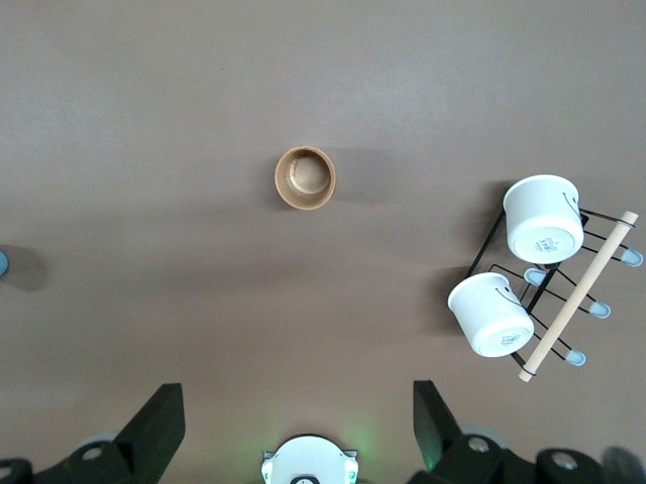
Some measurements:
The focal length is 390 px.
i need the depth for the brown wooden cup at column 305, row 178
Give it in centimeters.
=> around 61.0 centimeters
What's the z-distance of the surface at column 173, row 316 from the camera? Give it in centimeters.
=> around 69.6 centimeters
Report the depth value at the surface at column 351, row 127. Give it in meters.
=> around 0.603 meters
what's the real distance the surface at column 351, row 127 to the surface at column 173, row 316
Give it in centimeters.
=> around 44.9 centimeters
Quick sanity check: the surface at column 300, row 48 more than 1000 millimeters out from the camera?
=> no
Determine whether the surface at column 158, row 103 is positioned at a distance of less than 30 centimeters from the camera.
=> no
